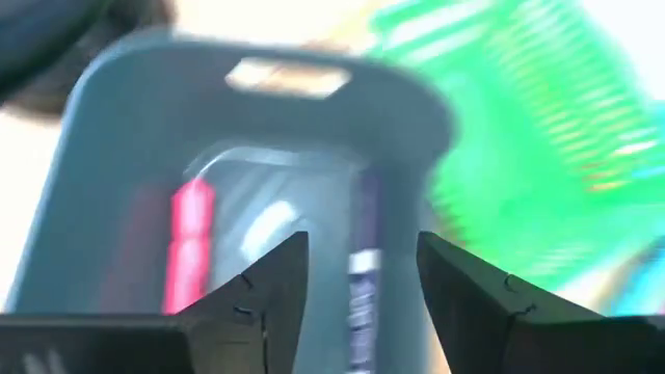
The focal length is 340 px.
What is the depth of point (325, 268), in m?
0.19
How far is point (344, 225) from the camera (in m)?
0.20
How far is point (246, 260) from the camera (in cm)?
18.8
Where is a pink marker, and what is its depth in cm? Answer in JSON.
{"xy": [190, 239], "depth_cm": 17.8}
